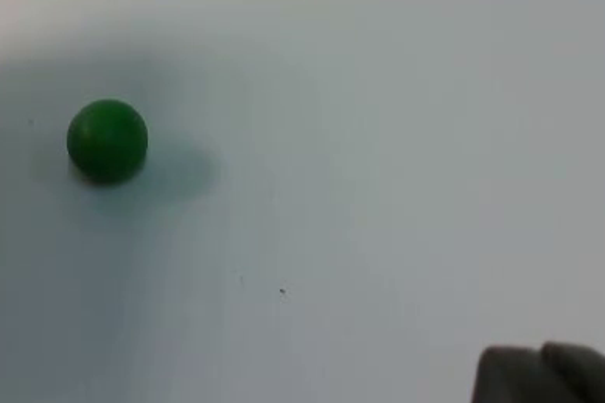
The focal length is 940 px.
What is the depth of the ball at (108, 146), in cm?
51.9
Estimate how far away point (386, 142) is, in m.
0.521
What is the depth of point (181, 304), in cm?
46.9
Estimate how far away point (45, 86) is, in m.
0.583
